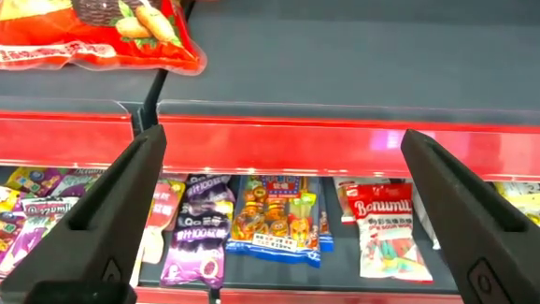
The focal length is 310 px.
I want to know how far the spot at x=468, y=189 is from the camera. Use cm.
9.5 cm, roughly.
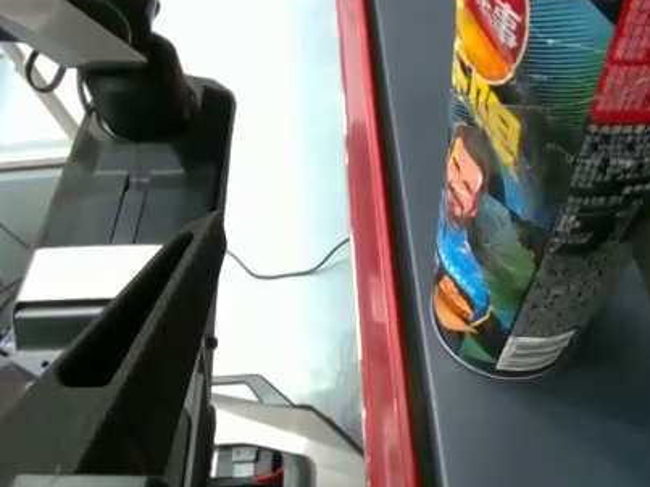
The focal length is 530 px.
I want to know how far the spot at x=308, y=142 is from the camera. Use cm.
148.8 cm, roughly.
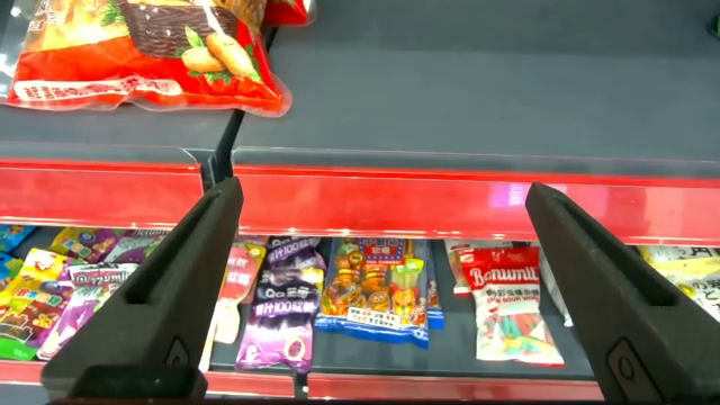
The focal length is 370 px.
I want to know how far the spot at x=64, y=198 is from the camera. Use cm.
20.8 cm, roughly.
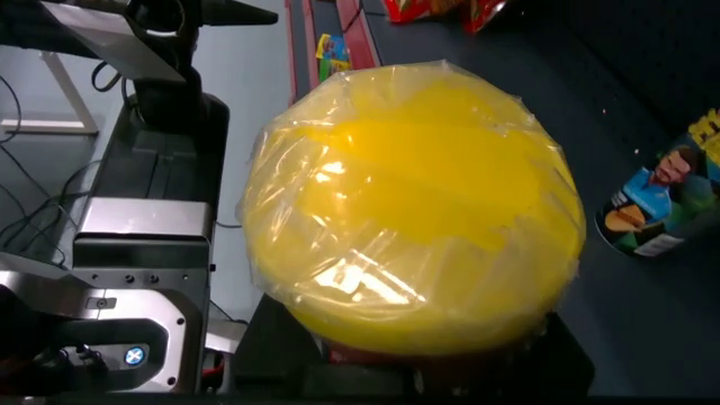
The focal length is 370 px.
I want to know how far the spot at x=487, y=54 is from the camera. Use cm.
53.4 cm, roughly.
